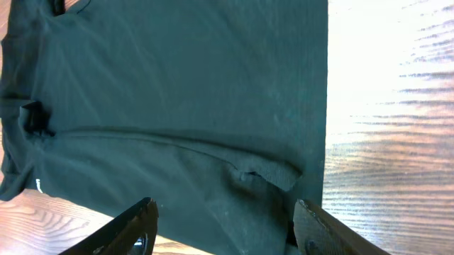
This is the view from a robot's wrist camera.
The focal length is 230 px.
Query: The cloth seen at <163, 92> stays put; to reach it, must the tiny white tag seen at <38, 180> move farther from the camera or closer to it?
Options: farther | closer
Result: closer
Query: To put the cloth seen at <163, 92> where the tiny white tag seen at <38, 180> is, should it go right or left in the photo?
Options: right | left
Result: left
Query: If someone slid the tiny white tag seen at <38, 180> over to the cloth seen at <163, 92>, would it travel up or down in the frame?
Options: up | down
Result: up
